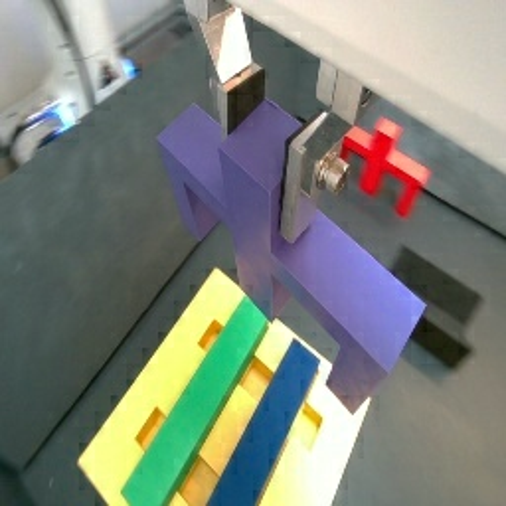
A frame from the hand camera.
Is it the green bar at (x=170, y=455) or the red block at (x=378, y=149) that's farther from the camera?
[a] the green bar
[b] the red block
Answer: [b] the red block
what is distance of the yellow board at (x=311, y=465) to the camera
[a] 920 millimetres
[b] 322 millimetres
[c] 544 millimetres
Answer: [b] 322 millimetres
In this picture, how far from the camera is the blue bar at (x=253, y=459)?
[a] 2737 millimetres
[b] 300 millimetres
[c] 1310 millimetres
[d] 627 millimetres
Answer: [b] 300 millimetres
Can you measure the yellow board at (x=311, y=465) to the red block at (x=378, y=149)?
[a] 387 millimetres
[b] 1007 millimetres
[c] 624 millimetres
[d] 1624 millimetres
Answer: [a] 387 millimetres
